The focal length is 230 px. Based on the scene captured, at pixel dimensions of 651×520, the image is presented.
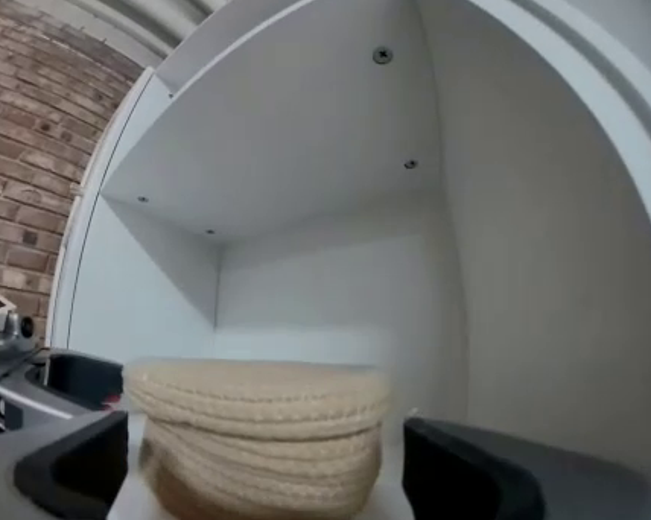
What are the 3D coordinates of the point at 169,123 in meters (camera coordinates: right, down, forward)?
(-0.134, -0.135, 0.173)

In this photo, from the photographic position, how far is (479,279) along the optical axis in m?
0.178

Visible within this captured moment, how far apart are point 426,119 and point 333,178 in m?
0.119

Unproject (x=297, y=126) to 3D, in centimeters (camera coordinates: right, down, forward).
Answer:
(-2.2, -12.6, 20.8)

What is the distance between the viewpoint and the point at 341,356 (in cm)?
28.2

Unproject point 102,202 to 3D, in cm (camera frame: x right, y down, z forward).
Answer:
(-29.4, -9.6, 22.6)

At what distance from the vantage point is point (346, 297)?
30.5cm

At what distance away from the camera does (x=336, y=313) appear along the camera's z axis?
11.90 inches

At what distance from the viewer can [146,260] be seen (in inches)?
10.88

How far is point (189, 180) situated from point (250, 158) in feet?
0.275

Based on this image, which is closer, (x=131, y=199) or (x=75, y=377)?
(x=75, y=377)

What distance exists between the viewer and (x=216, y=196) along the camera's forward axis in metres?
0.289

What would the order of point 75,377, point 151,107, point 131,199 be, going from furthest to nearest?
point 151,107, point 131,199, point 75,377

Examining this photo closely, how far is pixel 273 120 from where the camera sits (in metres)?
0.198

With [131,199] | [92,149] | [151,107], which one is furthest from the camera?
[92,149]

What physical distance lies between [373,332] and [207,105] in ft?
0.960

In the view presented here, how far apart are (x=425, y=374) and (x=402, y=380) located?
2.7 cm

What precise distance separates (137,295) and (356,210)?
336mm

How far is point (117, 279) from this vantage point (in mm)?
230

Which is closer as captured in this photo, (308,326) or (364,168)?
(364,168)

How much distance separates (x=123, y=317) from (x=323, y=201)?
31.9cm

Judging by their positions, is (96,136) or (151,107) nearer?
(151,107)

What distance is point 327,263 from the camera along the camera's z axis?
33.0 cm
